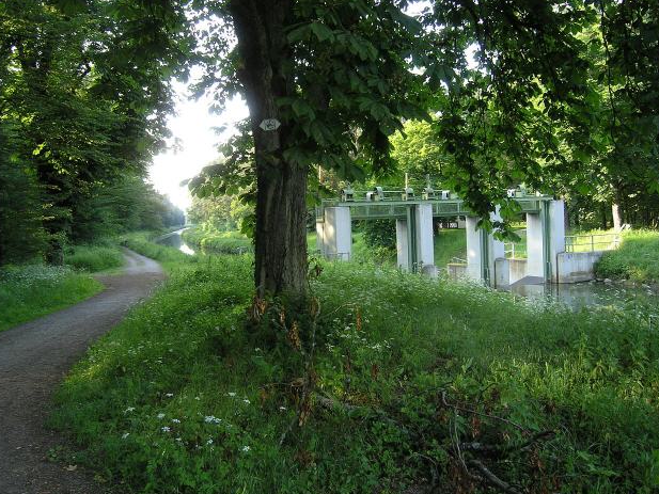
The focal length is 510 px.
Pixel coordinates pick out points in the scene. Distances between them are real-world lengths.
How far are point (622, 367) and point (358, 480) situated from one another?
11.6ft

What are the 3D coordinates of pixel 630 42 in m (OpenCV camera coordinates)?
(2.92, -1.99, 4.92)

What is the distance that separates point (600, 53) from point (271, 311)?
5629 mm

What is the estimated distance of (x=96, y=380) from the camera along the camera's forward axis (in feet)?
20.1

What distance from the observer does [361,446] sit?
414 cm

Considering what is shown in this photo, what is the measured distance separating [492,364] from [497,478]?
2.15 m

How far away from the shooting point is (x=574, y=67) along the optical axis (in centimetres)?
627

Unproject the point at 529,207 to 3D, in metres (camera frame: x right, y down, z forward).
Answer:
(12.08, -2.39, 30.78)

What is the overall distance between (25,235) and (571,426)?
15.3 metres

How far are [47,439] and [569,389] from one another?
5.13 metres

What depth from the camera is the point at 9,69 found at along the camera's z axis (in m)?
13.3

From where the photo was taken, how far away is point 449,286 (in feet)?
37.1

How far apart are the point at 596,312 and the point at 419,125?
20.9 metres

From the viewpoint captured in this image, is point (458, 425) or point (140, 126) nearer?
point (458, 425)

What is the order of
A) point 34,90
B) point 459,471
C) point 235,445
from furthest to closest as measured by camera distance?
point 34,90, point 235,445, point 459,471

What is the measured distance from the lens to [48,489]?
398 centimetres

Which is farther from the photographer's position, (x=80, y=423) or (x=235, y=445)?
(x=80, y=423)

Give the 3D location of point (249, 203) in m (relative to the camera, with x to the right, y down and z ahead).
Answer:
(-1.15, -0.63, 7.33)

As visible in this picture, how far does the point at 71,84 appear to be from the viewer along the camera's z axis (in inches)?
574

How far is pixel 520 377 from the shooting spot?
210 inches

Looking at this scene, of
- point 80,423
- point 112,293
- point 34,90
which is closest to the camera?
point 80,423

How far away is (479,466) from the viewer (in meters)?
3.73

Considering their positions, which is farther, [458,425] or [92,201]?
[92,201]
